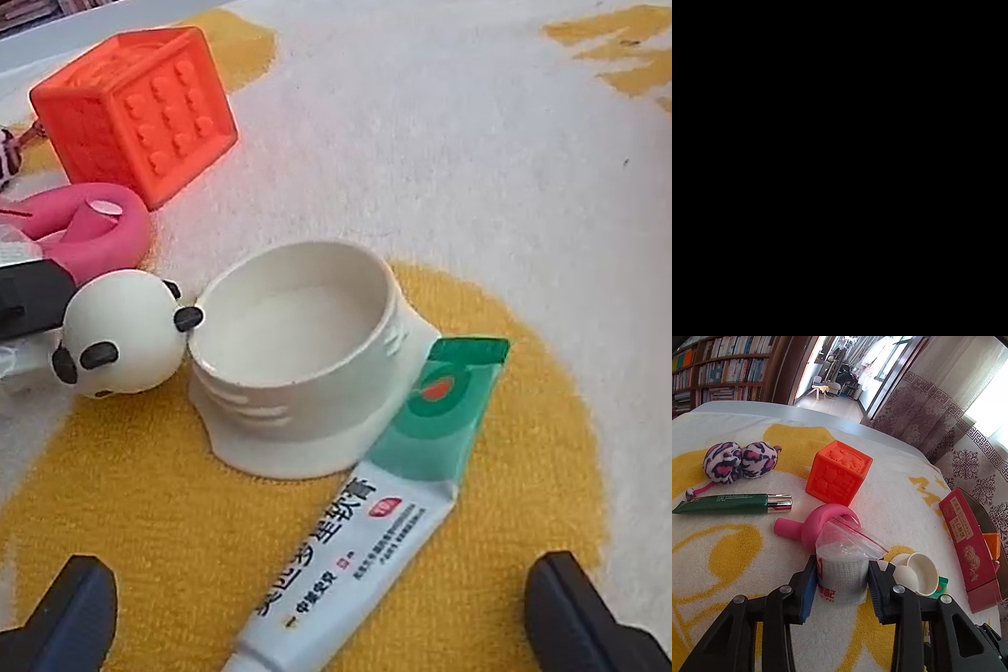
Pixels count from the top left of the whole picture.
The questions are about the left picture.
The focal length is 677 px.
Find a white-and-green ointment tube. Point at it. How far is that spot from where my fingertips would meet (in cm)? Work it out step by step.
Where the fingertips would meet: pixel (322, 574), depth ≈ 12.9 cm
White-and-green ointment tube: pixel (354, 529), depth ≈ 12.9 cm
Forward = object depth - fingertip depth = 12.9 - 12.9 = 0.0 cm
Right of the fingertips ≈ 0.6 cm
Down from the fingertips ≈ -0.9 cm
Straight-line distance = √(forward² + right² + down²) = √(0.0² + 0.6² + (-0.9)²) = 1.1 cm
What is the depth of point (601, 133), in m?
0.209
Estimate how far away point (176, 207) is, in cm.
23.7
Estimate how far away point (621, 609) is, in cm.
11.2
